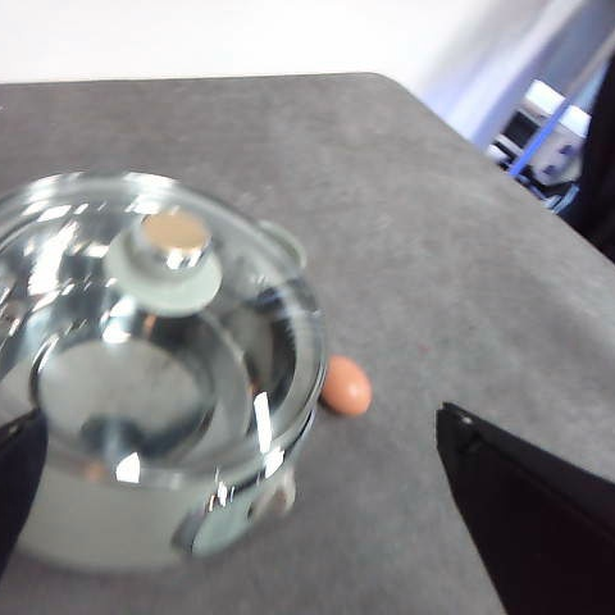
### How far ahead of the fingertips, in the direction they point, is the lid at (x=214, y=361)? Use a full sentence.
The approach depth from the fingertips to the lid is about 0.318 m.

### Distance from the jaw tips to the egg along the approach axis? Use a full sentence.
Projected onto the approach axis, the distance from the fingertips to the egg comes to 0.336 m.

### What direction, left or right, puts the gripper in line with the lid? Use a full sentence.
Relative to the gripper, the lid is on the left.

